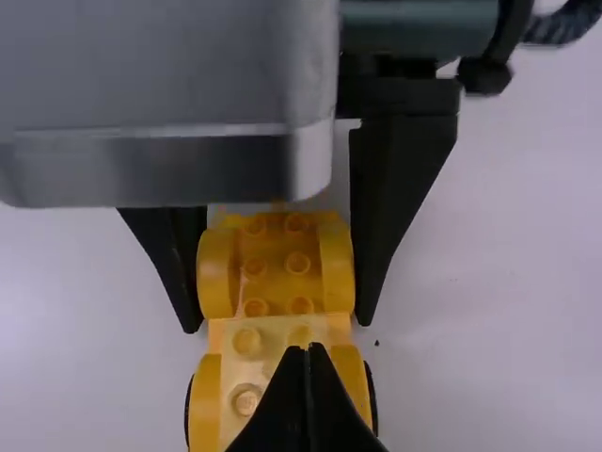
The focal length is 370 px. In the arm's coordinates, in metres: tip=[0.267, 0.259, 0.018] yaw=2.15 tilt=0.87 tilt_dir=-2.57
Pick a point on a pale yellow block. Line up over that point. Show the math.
Pale yellow block: at (274, 349)
Where the gripper would land: (304, 376)
Offset right in the image ~ -0.010 m
Offset up in the image ~ 0.007 m
Image right, in the arm's axes = (cos(yaw), sin(yaw)) = (cos(2.15), sin(2.15)) = (-0.547, 0.837)
Image up, in the arm's axes = (-sin(yaw), cos(yaw)) = (-0.837, -0.547)
Move = offset right * image right + offset up * image up = -0.010 * (-0.547, 0.837) + 0.007 * (-0.837, -0.547) = (0.000, -0.012) m
New position = tip + move = (0.267, 0.259) + (0.000, -0.012) = (0.267, 0.247) m
Length of the move = sqrt(0.000**2 + (-0.012)**2) = 0.012 m
Lined up before moving (within 0.02 m)? 0.012 < 0.02, so yes
